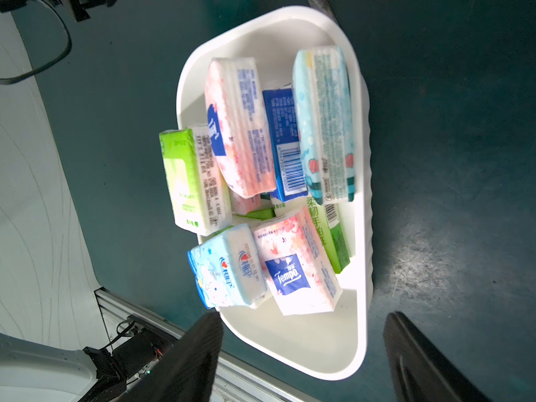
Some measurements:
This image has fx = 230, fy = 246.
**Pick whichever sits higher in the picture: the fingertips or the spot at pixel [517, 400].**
the fingertips

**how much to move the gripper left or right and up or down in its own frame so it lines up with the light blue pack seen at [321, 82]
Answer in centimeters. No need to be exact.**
right by 1, up by 9

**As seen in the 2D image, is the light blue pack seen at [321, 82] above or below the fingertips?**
above

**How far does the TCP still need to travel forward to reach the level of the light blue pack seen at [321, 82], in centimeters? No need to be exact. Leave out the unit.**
7

